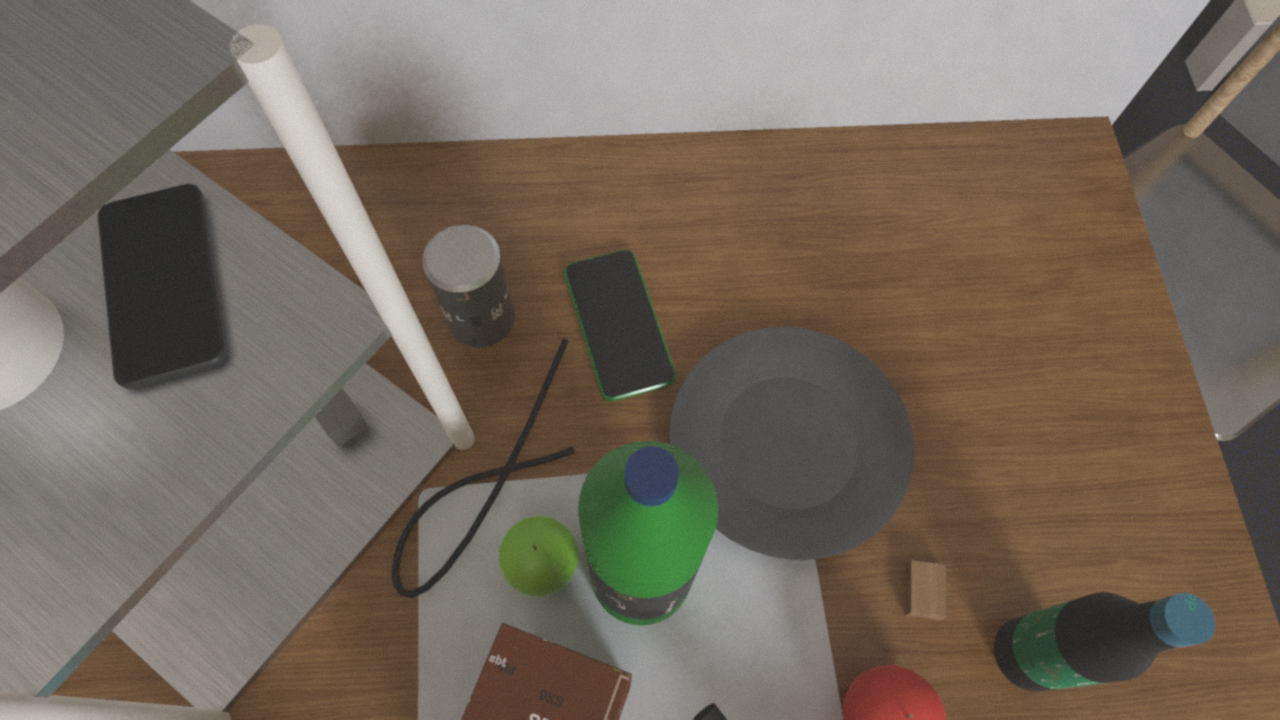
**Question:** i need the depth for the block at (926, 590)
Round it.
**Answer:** about 75 centimetres

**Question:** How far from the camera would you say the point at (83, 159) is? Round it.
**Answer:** about 33 centimetres

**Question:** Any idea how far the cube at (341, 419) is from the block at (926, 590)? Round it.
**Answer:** about 53 centimetres

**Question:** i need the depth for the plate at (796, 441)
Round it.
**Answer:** about 81 centimetres

